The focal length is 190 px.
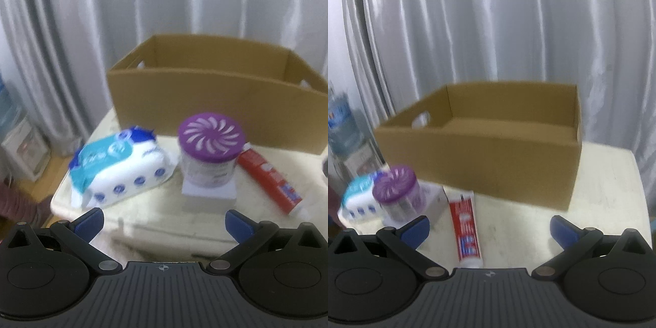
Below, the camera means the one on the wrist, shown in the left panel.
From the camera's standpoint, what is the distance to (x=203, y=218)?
0.214 meters

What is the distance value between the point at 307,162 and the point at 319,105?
3.92 inches

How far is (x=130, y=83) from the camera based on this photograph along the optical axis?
23.8 cm

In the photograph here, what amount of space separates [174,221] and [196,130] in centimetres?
10.7

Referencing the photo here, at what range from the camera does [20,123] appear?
720mm

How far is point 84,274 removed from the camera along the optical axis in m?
0.053

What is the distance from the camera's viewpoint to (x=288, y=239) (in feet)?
0.242

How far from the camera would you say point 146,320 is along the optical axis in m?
0.037

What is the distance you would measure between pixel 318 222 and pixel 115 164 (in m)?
0.279

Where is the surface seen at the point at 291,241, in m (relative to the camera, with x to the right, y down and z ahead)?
(0.057, 0.034, 0.066)

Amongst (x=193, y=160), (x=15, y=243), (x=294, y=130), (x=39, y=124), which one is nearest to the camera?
(x=15, y=243)

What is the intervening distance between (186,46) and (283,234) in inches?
17.72

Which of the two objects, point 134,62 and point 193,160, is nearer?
point 193,160

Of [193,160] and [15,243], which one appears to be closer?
[15,243]

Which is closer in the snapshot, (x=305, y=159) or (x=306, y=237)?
(x=306, y=237)

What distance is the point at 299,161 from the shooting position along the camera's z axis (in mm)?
254

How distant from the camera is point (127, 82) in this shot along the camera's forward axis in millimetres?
239

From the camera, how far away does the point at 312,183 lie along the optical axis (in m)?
0.228

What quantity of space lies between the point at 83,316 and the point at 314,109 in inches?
12.34

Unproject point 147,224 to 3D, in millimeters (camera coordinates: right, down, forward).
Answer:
(-19, 71, 214)

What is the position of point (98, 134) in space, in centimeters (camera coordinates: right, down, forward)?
(-11.6, -5.2, 32.3)

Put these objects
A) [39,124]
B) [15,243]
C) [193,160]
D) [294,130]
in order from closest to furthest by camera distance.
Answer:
[15,243] → [193,160] → [294,130] → [39,124]
